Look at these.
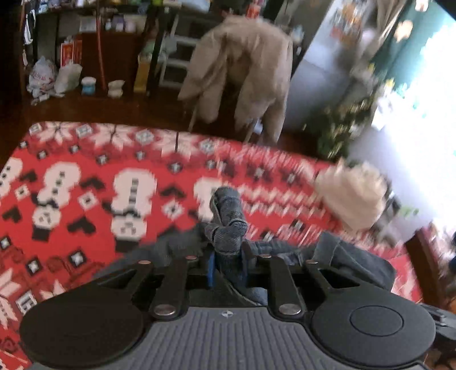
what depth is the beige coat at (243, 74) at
Approx. 92.4 cm.
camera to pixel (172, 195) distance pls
Approx. 32.0 cm.
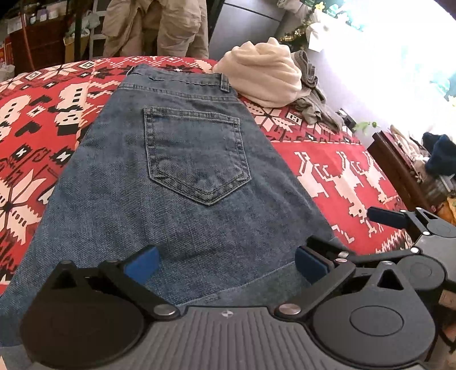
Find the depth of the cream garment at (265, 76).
Approx. 31.8 cm.
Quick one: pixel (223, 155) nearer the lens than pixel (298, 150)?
Yep.
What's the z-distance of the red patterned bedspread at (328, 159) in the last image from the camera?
Approx. 31.6 cm.
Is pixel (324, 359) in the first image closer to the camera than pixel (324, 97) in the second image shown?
Yep.
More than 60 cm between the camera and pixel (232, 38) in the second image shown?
Yep.
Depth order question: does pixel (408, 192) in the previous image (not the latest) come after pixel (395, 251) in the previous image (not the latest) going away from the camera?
Yep.
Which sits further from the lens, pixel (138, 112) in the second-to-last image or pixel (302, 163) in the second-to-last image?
Pixel (138, 112) in the second-to-last image.
